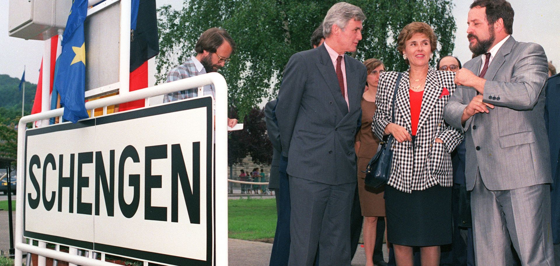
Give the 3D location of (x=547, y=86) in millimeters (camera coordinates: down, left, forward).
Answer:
(-268, -1548, 2857)

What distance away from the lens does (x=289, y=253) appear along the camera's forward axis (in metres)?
3.17

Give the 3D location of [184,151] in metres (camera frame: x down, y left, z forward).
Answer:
(0.08, 0.44, 2.30)

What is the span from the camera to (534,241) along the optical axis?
258cm

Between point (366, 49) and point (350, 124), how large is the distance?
16207mm

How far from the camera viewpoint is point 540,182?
257 cm

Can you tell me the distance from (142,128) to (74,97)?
2.74 feet

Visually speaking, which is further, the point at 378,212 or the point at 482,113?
the point at 378,212

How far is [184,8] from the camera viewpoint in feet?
70.2

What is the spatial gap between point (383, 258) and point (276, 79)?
15044mm

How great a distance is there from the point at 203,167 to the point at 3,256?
4.40 meters

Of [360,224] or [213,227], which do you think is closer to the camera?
[213,227]

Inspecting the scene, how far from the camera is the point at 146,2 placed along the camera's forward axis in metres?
3.70

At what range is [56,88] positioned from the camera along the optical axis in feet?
11.9

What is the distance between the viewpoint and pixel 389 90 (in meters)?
3.46

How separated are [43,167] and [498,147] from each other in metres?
2.93

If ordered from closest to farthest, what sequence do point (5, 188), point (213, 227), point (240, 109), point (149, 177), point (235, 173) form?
point (213, 227)
point (149, 177)
point (240, 109)
point (5, 188)
point (235, 173)

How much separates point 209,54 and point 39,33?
127 centimetres

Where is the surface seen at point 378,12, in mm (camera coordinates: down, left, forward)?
(-4290, -3474, 17469)

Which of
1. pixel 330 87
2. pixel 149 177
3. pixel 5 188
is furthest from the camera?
pixel 5 188

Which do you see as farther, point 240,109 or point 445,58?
point 240,109

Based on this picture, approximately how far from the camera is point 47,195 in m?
3.36

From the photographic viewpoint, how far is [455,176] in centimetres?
373
